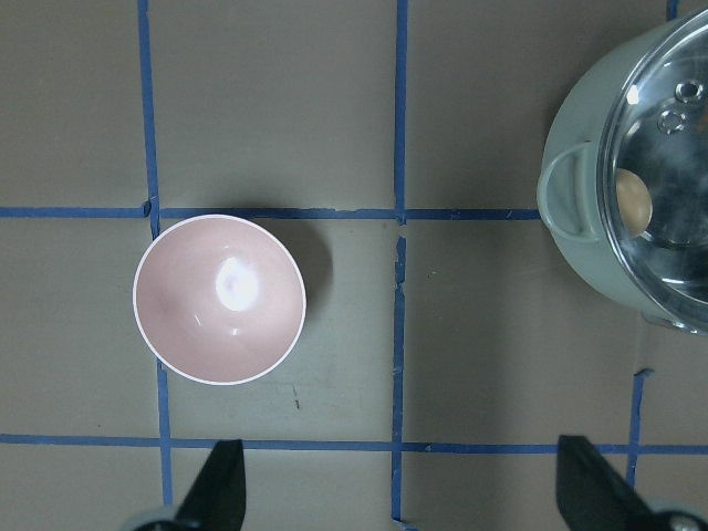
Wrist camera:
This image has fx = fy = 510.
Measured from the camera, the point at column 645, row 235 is 44.7 cm away.
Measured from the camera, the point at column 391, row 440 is 52.6 cm away.
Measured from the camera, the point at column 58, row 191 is 50.0 cm away.
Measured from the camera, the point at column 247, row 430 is 52.9 cm away.
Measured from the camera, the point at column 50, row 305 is 51.7 cm away.
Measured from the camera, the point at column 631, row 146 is 44.3 cm away.
